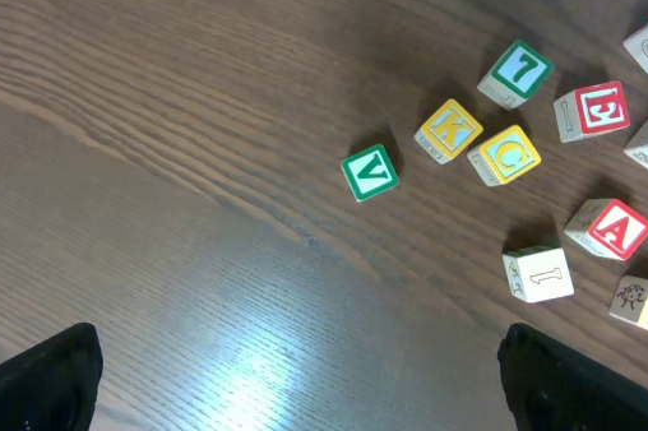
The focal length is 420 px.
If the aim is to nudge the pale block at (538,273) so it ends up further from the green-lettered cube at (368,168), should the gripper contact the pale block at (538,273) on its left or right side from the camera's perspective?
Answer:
left
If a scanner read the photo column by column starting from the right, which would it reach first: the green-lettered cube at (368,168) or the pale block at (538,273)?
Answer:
the pale block
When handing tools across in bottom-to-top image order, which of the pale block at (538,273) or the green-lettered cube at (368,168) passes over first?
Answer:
the pale block
